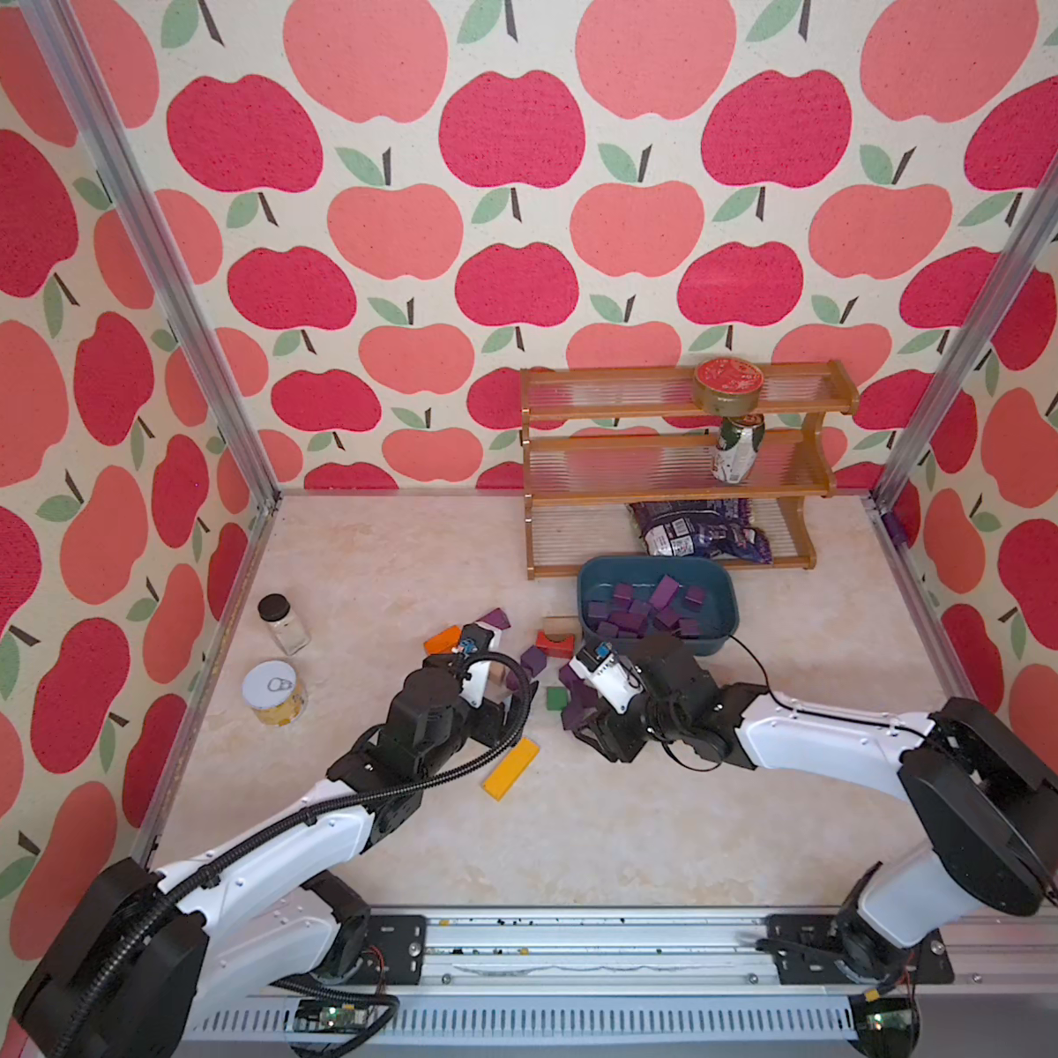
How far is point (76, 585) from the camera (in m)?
0.748
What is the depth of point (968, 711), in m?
0.491
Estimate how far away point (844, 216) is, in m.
0.899
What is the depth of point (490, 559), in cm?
113.1
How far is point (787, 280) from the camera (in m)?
0.966
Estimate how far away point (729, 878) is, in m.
0.807
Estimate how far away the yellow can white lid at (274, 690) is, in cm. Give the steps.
Physical size ≈ 10.0 cm
Edges: (249, 666), (298, 714)
Apparent size = √((298 - 249)² + (714 - 666)²) = 69 px
Focal length ≈ 650 px
Distance from the camera = focal length · physical size / apparent size = 650 · 10.0 / 69 = 94.2 cm
